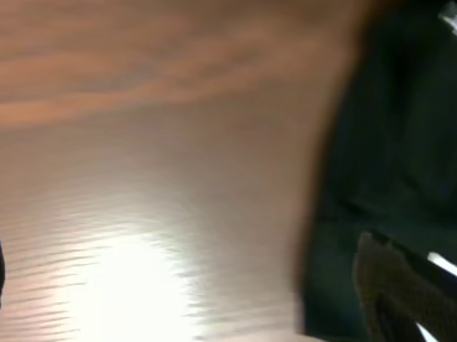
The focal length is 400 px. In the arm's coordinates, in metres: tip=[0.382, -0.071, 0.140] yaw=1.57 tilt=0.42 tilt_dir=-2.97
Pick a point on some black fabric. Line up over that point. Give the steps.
Black fabric: at (453, 149)
Where the gripper would land: (196, 172)
Gap right in the picture ≈ 0.134 m
Gap up in the picture ≈ 0.017 m
Picture right, in the arm's axes = (cos(yaw), sin(yaw)) = (cos(1.57), sin(1.57)) = (0.001, 1.000)
Picture up, in the arm's axes = (-sin(yaw), cos(yaw)) = (-1.000, 0.001)
Move = gap right × picture right + gap up × picture up = 0.134 × (0.001, 1.000) + 0.017 × (-1.000, 0.001) = (-0.017, 0.134) m
Goal = tip + move = (0.382, -0.071) + (-0.017, 0.134) = (0.365, 0.063) m
Distance to move = √((-0.017)² + 0.134²) = 0.135 m
Lined up to begin with (within 0.02 m)? 0.135 ≥ 0.02, so no
